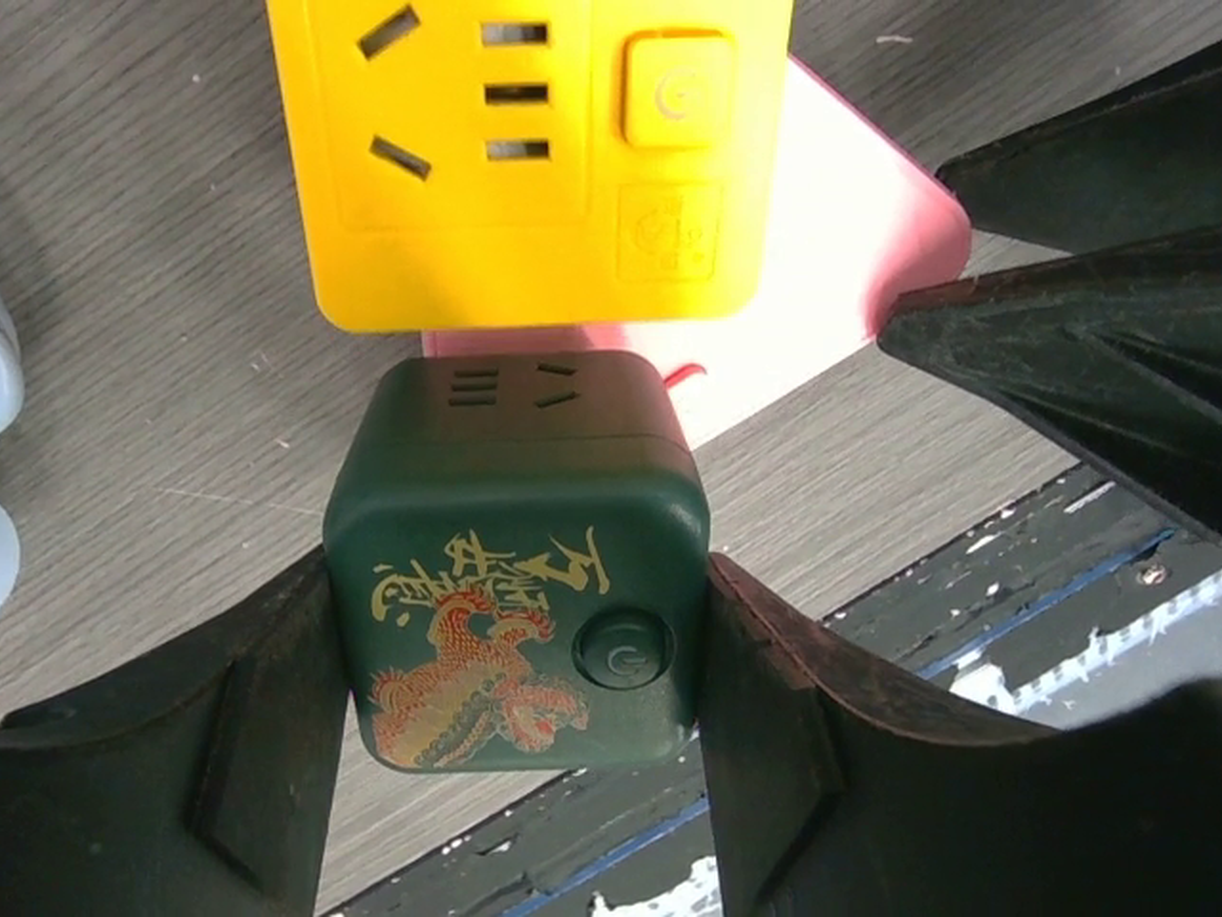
If someone wrongly assumed the yellow cube adapter and the pink power strip were equally far from the camera, would they underestimate or overestimate how big the pink power strip is compared with the yellow cube adapter? Return JSON. -> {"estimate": "underestimate"}
If a scanner moves across this frame left to right, which of the pink power strip or the dark green cube plug gets scanned earlier? Return JSON. -> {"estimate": "the dark green cube plug"}
Was the camera aimed too far right to have the pink power strip centred? Return JSON. -> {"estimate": "no"}
Starting at the camera, which would the arm touch after the longer straight move, the pink power strip or the yellow cube adapter? Return JSON. -> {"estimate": "the pink power strip"}
